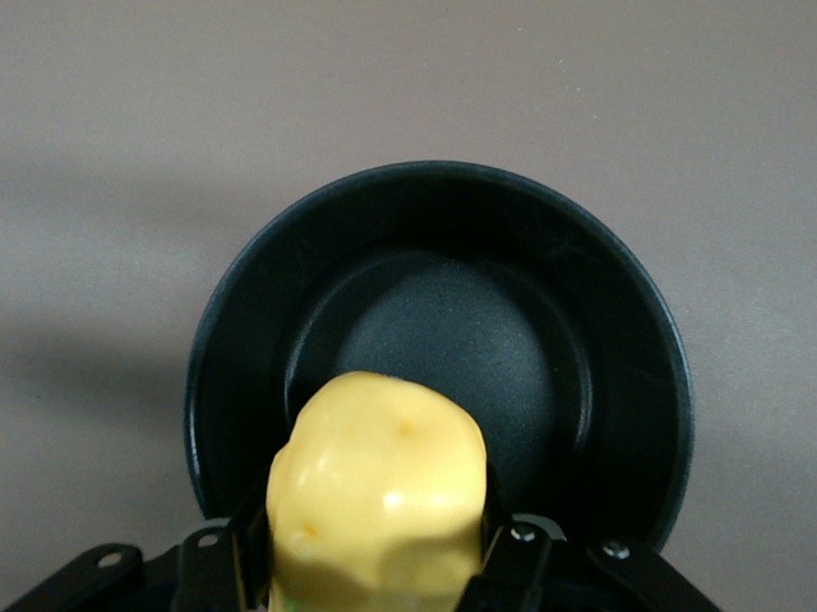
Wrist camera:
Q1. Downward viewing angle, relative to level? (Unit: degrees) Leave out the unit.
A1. 82

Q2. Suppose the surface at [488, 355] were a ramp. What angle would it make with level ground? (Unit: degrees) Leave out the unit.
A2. 1

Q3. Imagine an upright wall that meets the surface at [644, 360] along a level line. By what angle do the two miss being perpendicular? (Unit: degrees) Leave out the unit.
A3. 87

